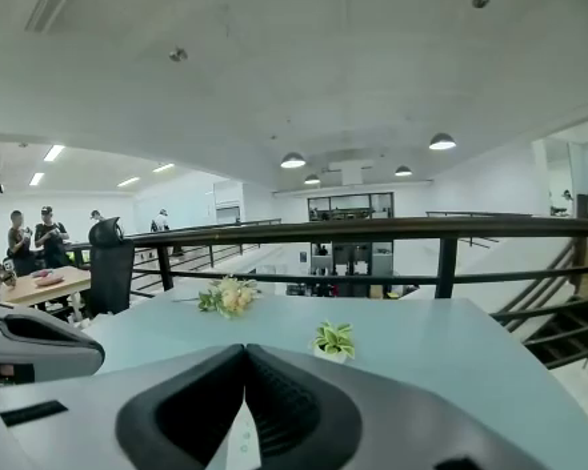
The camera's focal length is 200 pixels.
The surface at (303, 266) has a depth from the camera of 688.5 centimeters.
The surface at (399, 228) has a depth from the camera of 70.8 centimeters.
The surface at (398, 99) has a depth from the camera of 359.5 centimeters.
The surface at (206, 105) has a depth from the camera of 307.9 centimeters.
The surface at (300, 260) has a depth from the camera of 693.7 centimeters.
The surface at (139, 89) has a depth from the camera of 190.7 centimeters.
